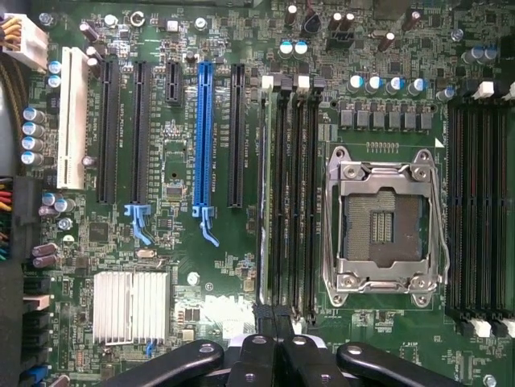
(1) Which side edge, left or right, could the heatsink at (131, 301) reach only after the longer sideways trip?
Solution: right
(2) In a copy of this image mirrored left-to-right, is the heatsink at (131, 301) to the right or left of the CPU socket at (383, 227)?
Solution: right
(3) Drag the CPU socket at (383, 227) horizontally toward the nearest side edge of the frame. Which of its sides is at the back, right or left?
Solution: left
